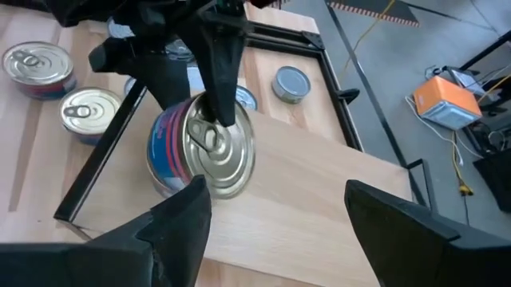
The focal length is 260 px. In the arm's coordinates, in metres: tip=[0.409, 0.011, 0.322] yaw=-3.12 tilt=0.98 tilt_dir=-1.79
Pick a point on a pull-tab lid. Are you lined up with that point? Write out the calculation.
Pull-tab lid: pixel (219, 150)
Spot straight below the gripper: (206, 258)
Error right in the image ≈ -0.015 m, after correcting for the viewing angle (in raw pixels, the point is right of the landing spot)
Error up in the image ≈ 0.059 m
Image right, in the arm's axes = (cos(yaw), sin(yaw)) = (cos(-3.12), sin(-3.12)) = (-1.000, -0.022)
Image up, in the arm's axes = (-sin(yaw), cos(yaw)) = (0.022, -1.000)
Move = error right × image right + error up × image up = -0.015 × (-1.000, -0.022) + 0.059 × (0.022, -1.000) = (0.016, -0.059) m
Target = tip + move = (0.409, 0.011) + (0.016, -0.059) = (0.425, -0.048) m
Distance to move = √(0.016² + (-0.059)²) = 0.061 m
Lined up (within 0.02 m)? 0.061 ≥ 0.02, so no
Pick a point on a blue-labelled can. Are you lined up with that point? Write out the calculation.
Blue-labelled can: pixel (91, 104)
Spot straight below the gripper: (206, 258)
Error right in the image ≈ -0.181 m
Error up in the image ≈ 0.221 m
Image right, in the arm's axes = (cos(yaw), sin(yaw)) = (cos(-3.12), sin(-3.12)) = (-1.000, -0.022)
Image up, in the arm's axes = (-sin(yaw), cos(yaw)) = (0.022, -1.000)
Move = error right × image right + error up × image up = -0.181 × (-1.000, -0.022) + 0.221 × (0.022, -1.000) = (0.186, -0.217) m
Target = tip + move = (0.409, 0.011) + (0.186, -0.217) = (0.595, -0.206) m
Distance to move = √(0.186² + (-0.217)²) = 0.286 m
Lined up (within 0.02 m)? 0.286 ≥ 0.02, so no
